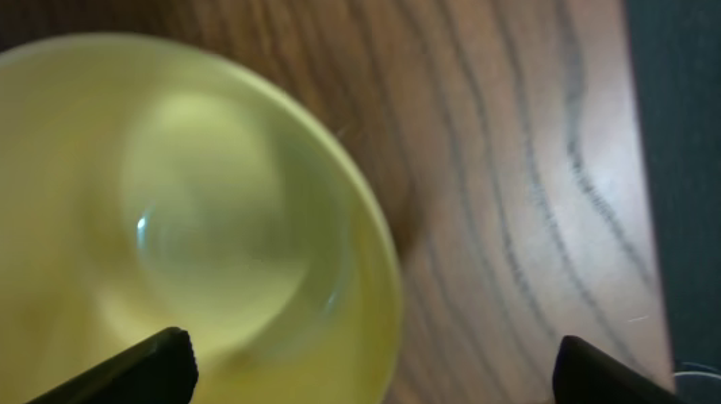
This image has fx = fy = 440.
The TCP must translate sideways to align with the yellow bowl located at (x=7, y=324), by 9.2 centimetres to the left.
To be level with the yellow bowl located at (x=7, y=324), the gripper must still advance 1.6 centimetres.
